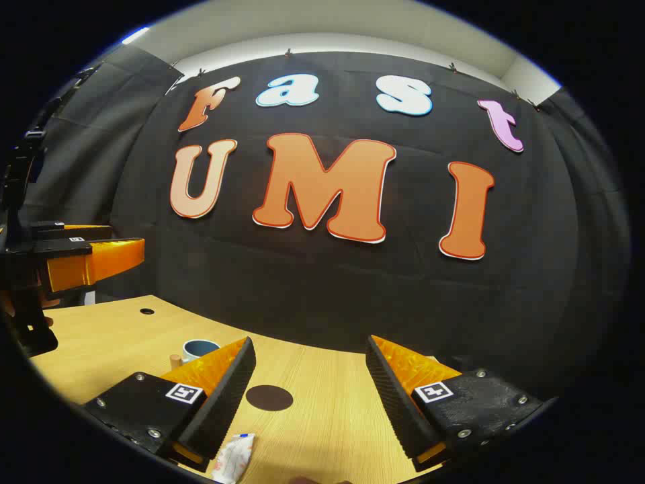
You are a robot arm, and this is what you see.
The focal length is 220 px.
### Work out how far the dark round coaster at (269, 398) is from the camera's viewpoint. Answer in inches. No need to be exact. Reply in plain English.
From the viewpoint of this photo, the dark round coaster at (269, 398) is 11 inches away.

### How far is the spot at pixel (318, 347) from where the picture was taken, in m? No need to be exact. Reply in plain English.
From the lens, the spot at pixel (318, 347) is about 0.54 metres away.

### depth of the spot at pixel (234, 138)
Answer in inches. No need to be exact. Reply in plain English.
From where the picture was taken, the spot at pixel (234, 138) is about 23 inches away.

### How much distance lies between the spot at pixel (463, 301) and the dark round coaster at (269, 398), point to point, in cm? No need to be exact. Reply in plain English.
The actual distance between the spot at pixel (463, 301) and the dark round coaster at (269, 398) is close to 53 centimetres.

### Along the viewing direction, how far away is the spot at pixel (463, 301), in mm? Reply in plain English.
From the viewpoint of this photo, the spot at pixel (463, 301) is 471 millimetres away.

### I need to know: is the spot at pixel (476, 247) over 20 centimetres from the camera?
yes

